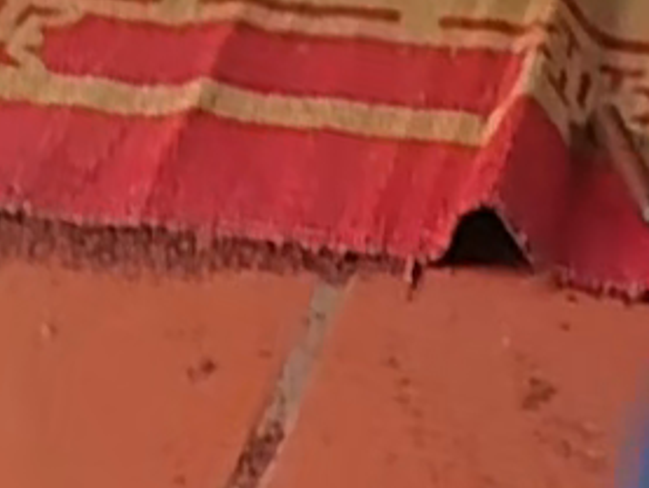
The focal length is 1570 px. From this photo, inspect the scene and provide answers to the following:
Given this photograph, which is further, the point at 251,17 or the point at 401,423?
the point at 251,17

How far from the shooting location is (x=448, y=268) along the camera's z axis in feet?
2.882

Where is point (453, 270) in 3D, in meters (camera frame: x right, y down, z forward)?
(0.071, 0.015, 0.877)

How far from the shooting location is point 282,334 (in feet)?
2.707

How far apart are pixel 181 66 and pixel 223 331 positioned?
287 mm

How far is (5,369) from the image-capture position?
78.6 centimetres

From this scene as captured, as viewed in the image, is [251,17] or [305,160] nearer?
[305,160]

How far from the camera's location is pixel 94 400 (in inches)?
30.79

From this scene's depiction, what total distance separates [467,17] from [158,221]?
1.058ft

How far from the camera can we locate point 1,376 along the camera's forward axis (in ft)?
2.563

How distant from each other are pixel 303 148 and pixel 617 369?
0.253 meters

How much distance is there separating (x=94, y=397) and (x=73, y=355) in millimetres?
30

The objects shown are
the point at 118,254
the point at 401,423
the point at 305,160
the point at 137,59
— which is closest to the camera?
the point at 401,423

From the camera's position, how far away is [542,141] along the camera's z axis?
91.2 cm

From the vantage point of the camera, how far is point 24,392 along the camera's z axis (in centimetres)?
77.8

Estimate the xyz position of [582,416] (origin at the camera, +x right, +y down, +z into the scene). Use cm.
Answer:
(12.9, 8.6, 79.1)

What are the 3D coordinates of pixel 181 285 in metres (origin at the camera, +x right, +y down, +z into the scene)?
(-0.078, 0.022, 0.854)

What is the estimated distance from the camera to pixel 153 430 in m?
0.775

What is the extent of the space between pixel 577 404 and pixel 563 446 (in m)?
0.034

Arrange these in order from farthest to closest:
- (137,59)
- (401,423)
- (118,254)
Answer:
(137,59), (118,254), (401,423)

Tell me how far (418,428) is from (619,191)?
0.227 m

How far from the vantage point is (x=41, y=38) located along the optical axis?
1.036 metres

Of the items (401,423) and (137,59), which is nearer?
(401,423)
